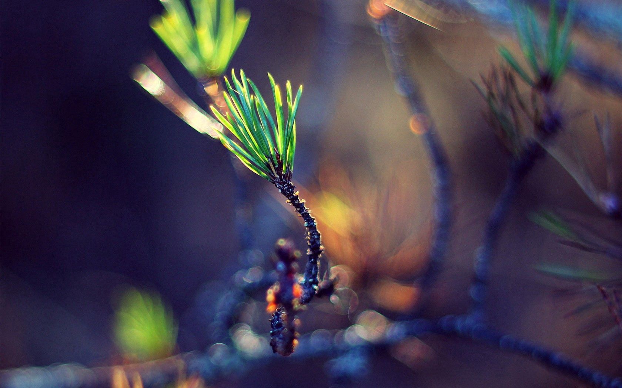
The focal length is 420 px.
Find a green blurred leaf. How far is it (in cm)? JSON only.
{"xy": [573, 273], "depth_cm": 18.0}
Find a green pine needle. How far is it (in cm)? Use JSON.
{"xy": [260, 127], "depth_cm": 12.4}
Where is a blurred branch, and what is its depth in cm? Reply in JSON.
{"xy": [429, 141], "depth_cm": 19.1}
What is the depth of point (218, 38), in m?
0.172
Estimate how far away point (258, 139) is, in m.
0.124
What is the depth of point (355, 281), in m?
0.245
